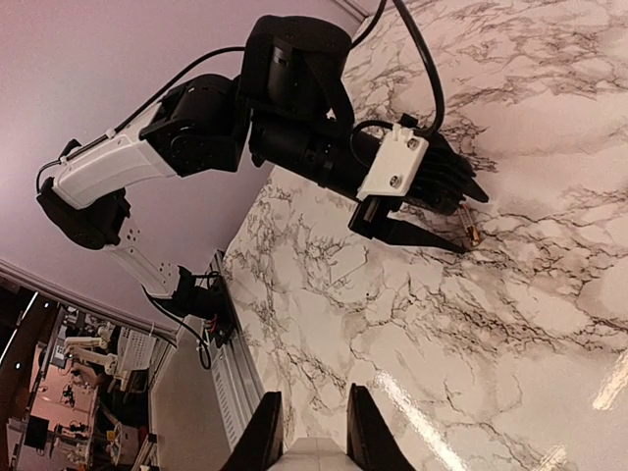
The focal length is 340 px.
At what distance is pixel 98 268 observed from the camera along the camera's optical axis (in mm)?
759

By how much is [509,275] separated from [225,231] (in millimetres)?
710

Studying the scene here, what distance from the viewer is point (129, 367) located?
107.2 centimetres

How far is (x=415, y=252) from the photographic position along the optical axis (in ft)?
1.076

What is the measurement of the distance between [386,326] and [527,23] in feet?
1.285

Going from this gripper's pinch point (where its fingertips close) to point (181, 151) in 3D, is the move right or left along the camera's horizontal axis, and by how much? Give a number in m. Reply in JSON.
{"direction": "left", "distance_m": 0.103}

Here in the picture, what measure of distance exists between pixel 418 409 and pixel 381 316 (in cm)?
10.7

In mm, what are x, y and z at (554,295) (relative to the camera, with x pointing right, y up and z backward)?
(178, -45, -194)

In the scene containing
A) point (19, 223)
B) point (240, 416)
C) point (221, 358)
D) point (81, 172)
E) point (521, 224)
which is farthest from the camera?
point (19, 223)

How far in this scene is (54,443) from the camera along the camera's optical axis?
81.51 inches

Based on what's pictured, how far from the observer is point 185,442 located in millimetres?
588

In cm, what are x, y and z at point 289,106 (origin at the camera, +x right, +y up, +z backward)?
(-1.1, 8.9, -22.7)

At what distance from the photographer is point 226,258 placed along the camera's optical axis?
78.6cm

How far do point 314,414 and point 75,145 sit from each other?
0.424m

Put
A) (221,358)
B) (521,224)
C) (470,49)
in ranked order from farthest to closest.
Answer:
(221,358) → (470,49) → (521,224)

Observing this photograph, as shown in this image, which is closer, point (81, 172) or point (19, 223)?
point (81, 172)

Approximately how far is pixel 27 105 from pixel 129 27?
29.6 cm

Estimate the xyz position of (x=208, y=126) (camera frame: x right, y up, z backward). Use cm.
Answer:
(-7.3, 8.0, -23.7)

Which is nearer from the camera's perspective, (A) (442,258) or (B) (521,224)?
(B) (521,224)

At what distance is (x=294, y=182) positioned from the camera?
635mm

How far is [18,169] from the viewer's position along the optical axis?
1.952ft

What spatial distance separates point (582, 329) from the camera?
16.8 centimetres

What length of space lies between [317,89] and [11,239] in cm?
88.2

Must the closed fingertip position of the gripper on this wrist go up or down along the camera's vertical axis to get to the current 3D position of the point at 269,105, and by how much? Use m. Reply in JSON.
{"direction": "up", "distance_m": 0.145}

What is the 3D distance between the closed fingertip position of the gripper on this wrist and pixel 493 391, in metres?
0.186

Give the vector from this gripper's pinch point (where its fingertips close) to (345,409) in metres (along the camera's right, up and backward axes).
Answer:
(0.038, -0.129, -0.219)

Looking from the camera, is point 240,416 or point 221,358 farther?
point 221,358
